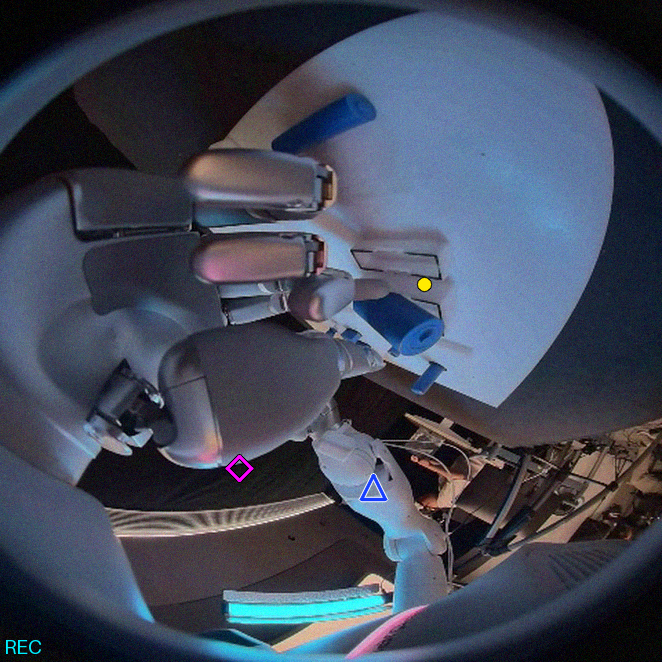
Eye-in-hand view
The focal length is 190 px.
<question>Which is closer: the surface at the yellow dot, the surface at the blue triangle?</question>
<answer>The surface at the yellow dot</answer>
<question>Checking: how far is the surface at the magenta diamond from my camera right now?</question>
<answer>46.4 inches</answer>
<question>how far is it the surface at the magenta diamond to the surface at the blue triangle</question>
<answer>56.5 inches</answer>
